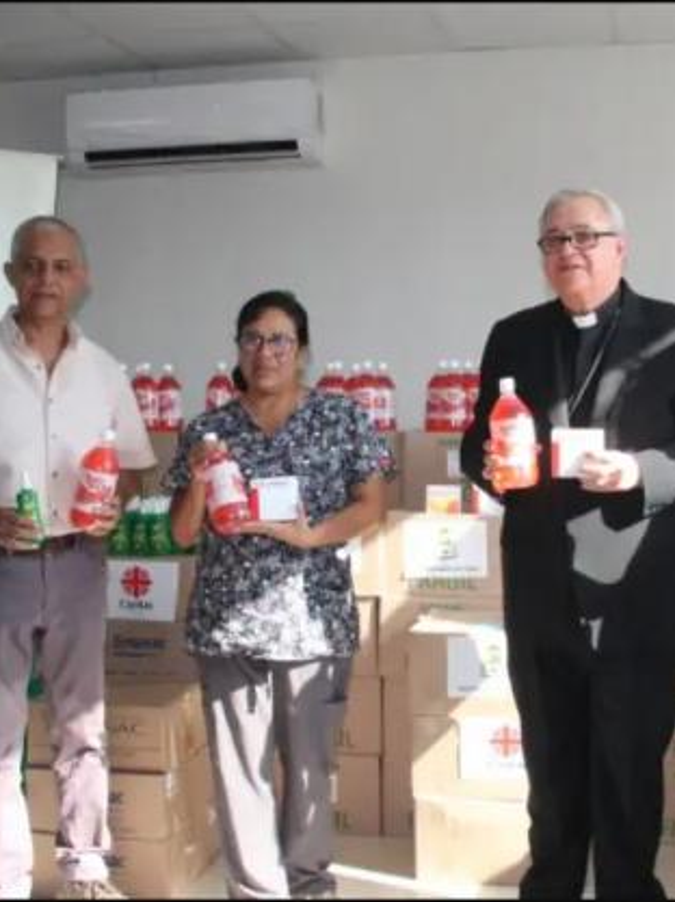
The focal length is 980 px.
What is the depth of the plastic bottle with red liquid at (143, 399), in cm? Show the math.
Opposite edges: (135, 365), (153, 428)
Physical size ≈ 22.6 cm
Apparent size = √((153 − 135)² + (428 − 365)²) = 66 px
Depth = focal length × physical size / apparent size = 980 × 22.6 / 66 = 335.6 cm
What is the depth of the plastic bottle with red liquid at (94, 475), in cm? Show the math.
Opposite edges: (108, 430), (89, 532)
Physical size ≈ 20.2 cm
Apparent size = √((108 − 89)² + (532 − 430)²) = 104 px
Depth = focal length × physical size / apparent size = 980 × 20.2 / 104 = 190.3 cm
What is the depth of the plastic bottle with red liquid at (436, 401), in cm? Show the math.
Opposite edges: (441, 362), (442, 432)
Physical size ≈ 22.2 cm
Apparent size = √((442 − 441)² + (432 − 362)²) = 70 px
Depth = focal length × physical size / apparent size = 980 × 22.2 / 70 = 310.8 cm
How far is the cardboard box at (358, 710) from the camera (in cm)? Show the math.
Opposite edges: (363, 675), (360, 753)
Physical size ≈ 21.8 cm
Apparent size = √((363 − 360)² + (753 − 675)²) = 78 px
Depth = focal length × physical size / apparent size = 980 × 21.8 / 78 = 273.9 cm
